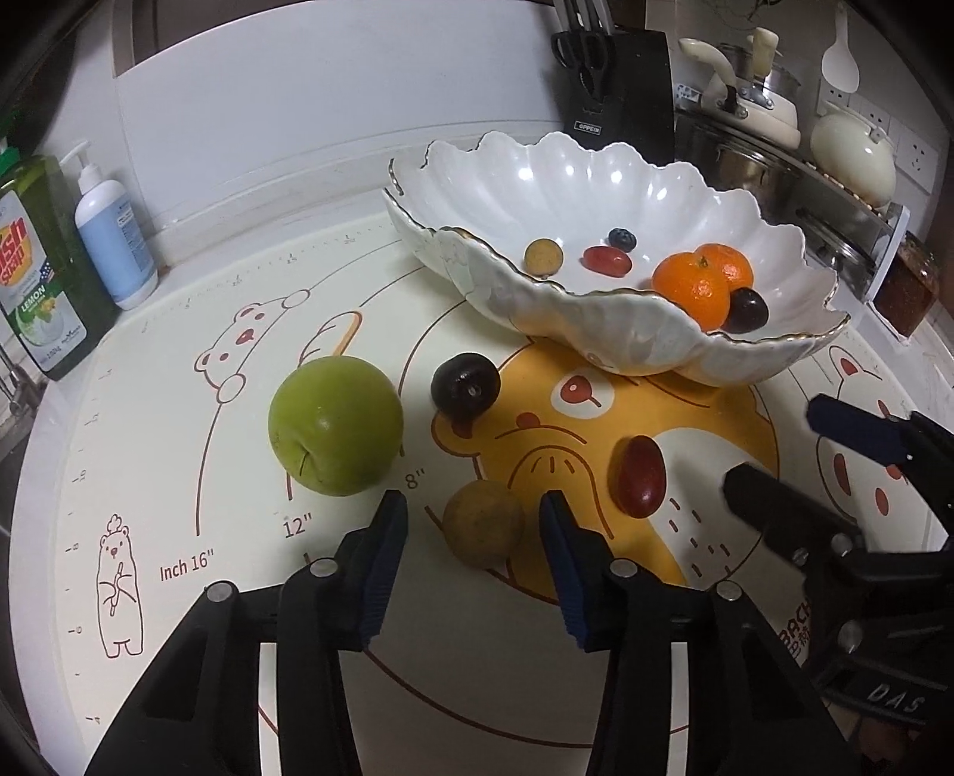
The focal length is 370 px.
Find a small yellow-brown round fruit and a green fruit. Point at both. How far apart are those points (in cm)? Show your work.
Small yellow-brown round fruit: pixel (482, 523), depth ≈ 10.5 cm
Green fruit: pixel (335, 416), depth ≈ 10.6 cm
Difference in the image plane ≈ 5.4 cm
Depth difference = 10.6 - 10.5 = 0.1 cm
Straight-line distance = sqrt(difference in the image plane^2 + depth difference^2) = sqrt(5.4^2 + 0.1^2) = 5.4 cm
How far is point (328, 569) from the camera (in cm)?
7.5
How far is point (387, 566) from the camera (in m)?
0.090
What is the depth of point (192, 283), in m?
0.248
